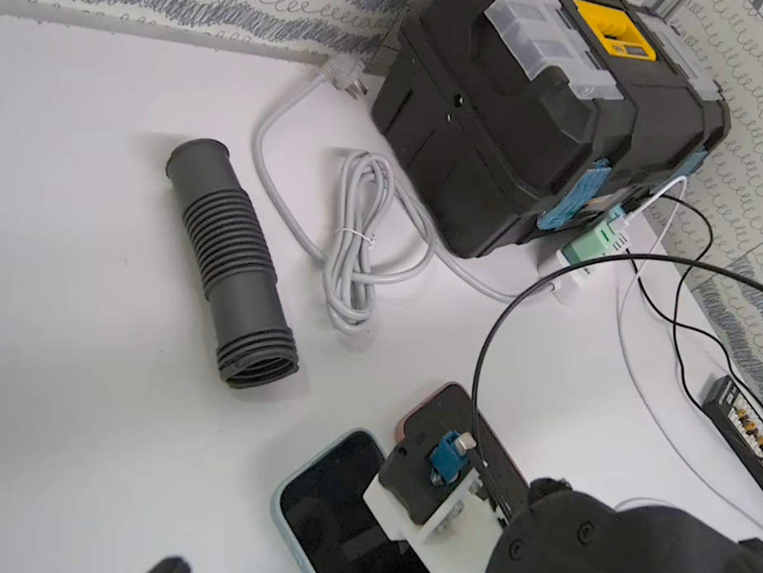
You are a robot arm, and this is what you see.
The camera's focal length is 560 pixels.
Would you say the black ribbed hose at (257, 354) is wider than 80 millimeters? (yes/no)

no

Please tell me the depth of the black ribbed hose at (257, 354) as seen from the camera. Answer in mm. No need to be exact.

approximately 333 millimeters

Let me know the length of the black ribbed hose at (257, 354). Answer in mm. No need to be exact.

approximately 166 millimeters

